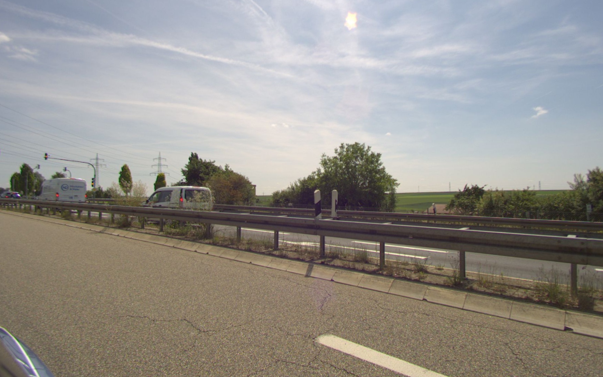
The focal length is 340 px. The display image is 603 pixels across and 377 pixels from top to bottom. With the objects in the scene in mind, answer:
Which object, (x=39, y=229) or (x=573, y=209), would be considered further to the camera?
(x=573, y=209)

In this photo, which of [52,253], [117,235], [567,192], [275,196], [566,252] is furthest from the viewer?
[275,196]

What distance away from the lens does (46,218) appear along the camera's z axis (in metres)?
16.9

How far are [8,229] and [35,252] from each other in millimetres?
6925

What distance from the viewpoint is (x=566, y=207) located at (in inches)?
980

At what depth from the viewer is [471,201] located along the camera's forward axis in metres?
42.8

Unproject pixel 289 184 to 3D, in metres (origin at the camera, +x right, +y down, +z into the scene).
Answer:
(-1.74, -0.67, 50.71)

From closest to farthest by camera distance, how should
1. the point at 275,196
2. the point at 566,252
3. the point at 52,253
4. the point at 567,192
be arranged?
the point at 566,252
the point at 52,253
the point at 567,192
the point at 275,196

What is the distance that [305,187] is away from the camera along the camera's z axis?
157ft

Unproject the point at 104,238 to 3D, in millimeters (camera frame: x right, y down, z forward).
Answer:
(-6111, 1496, 10687)

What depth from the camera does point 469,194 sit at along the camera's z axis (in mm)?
44449

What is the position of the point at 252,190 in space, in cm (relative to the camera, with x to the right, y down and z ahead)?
(-520, 21, 3634)

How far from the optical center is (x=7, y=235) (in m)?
11.4

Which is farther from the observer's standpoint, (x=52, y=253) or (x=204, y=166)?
(x=204, y=166)

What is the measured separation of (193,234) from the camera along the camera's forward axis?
32.3ft

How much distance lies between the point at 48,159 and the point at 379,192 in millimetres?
44442

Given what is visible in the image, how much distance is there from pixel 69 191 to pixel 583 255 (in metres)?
28.7

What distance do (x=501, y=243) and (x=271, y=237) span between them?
337 inches

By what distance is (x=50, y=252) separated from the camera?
324 inches

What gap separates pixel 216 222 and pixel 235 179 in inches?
1062

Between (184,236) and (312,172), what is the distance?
111 feet

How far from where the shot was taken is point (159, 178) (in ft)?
220

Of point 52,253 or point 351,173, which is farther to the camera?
point 351,173
